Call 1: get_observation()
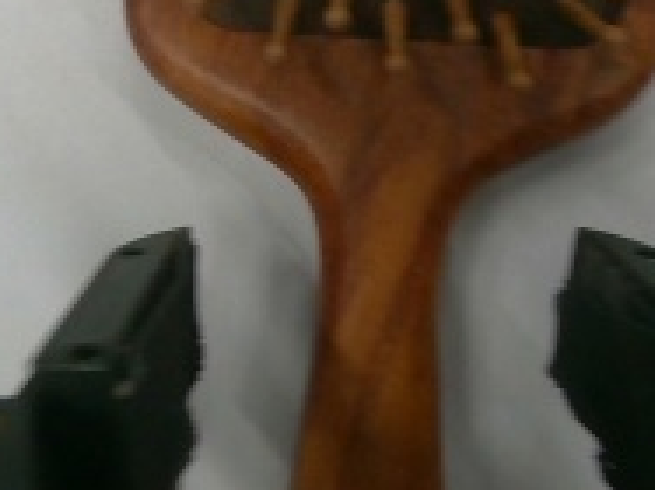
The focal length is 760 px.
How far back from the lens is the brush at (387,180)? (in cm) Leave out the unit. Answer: 10.0
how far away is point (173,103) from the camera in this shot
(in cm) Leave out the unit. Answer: 12.4
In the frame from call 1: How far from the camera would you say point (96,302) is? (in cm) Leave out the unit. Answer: 7.6
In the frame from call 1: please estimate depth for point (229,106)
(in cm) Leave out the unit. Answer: 9.3
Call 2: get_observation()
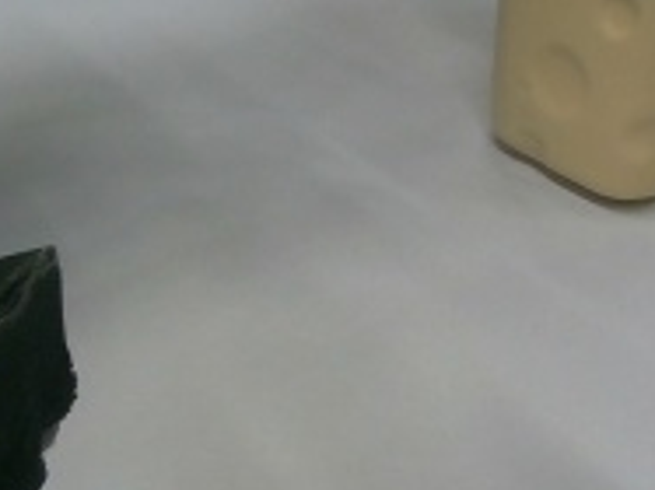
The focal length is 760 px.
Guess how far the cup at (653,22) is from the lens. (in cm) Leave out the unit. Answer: 24.5
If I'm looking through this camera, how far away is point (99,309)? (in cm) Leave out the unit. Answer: 26.9
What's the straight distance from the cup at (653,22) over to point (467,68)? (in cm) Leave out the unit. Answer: 14.8
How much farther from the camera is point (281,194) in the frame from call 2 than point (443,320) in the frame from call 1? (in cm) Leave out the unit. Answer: 19.2
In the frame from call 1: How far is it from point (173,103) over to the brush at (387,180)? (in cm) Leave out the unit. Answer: 4.4
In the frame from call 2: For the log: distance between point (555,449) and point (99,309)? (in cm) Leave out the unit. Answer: 15.8
